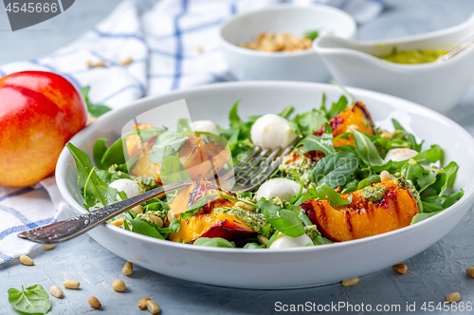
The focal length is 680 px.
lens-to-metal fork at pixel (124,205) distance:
35.6 cm
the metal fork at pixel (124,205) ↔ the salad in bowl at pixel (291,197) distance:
9.8 cm
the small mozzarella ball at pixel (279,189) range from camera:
39.1 cm
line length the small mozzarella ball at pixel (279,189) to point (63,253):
13.0 cm
